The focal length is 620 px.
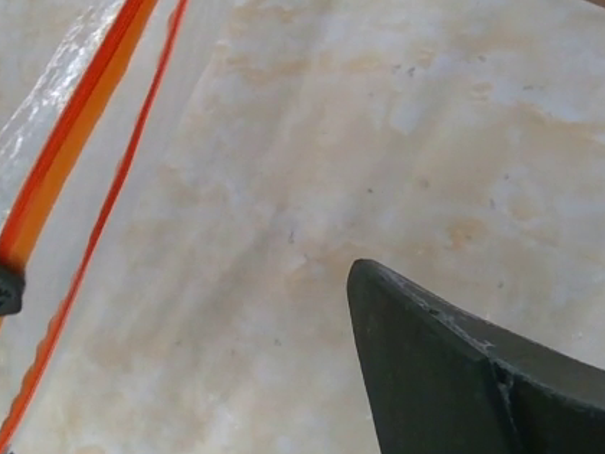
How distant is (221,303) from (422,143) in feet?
0.38

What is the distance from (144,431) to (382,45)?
0.21 m

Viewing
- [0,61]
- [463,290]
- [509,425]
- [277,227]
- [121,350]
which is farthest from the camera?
[0,61]

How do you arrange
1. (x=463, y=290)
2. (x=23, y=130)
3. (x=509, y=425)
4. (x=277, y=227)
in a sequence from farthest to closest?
(x=23, y=130)
(x=277, y=227)
(x=463, y=290)
(x=509, y=425)

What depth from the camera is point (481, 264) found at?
0.822ft

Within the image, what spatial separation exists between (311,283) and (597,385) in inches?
7.64

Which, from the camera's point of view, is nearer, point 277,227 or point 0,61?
point 277,227

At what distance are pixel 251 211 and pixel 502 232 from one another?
109 mm

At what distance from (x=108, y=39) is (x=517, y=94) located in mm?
169

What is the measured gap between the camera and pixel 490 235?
251mm

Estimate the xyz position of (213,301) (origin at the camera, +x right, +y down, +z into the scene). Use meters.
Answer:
(-0.043, 0.036, 0.296)

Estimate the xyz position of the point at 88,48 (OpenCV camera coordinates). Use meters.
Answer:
(-0.134, -0.112, 0.370)

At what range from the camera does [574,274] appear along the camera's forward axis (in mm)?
237

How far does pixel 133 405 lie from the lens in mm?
305

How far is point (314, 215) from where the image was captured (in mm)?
283

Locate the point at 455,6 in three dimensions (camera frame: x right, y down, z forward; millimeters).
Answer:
(64, -94, 275)

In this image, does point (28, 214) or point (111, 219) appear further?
point (111, 219)

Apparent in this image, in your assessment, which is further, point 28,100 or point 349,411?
point 28,100

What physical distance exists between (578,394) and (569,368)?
1.5cm

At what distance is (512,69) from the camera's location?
26.0 centimetres

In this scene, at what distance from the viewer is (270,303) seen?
0.28 metres

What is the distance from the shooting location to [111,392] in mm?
311

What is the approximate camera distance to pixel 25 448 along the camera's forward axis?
329 mm
